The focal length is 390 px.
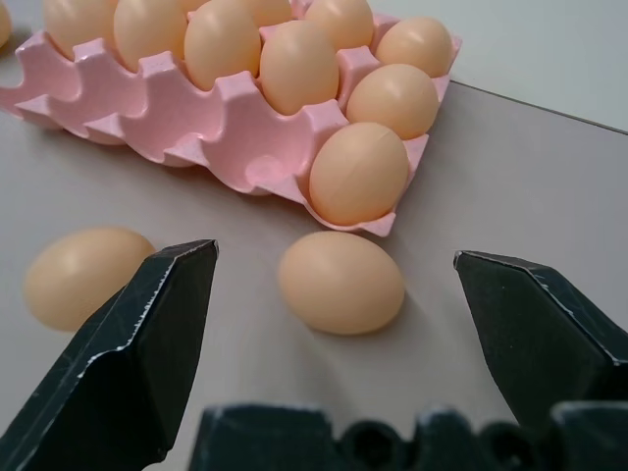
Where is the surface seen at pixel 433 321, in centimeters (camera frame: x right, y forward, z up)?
(5.0, 15.5, -3.5)

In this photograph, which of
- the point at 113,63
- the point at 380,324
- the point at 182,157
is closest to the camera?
the point at 380,324

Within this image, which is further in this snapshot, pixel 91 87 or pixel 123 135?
pixel 91 87

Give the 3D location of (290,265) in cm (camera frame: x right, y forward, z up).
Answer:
(-0.7, 14.4, -1.2)

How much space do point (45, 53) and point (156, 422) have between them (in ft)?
0.79

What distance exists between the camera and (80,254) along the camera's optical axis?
14.2 cm

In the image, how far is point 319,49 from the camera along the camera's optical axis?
182 mm

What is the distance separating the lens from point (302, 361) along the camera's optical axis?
14.8 centimetres

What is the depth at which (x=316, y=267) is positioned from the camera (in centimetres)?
13.8

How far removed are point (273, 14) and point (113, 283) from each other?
0.546ft

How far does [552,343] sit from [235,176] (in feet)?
0.46

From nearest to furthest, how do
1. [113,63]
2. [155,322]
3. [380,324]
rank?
[155,322] → [380,324] → [113,63]

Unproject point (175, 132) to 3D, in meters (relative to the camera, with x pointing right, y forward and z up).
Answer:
(-0.068, 0.197, 0.051)

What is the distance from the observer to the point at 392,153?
0.502 feet

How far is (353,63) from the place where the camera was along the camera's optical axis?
0.632 ft

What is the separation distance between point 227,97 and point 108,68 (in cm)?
7.8

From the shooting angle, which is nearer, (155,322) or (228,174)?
(155,322)

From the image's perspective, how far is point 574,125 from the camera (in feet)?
0.70

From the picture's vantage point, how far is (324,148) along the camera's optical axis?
0.526ft

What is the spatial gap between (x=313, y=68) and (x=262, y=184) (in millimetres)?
64

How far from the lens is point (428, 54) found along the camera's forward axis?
7.59 inches

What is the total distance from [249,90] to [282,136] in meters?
0.03
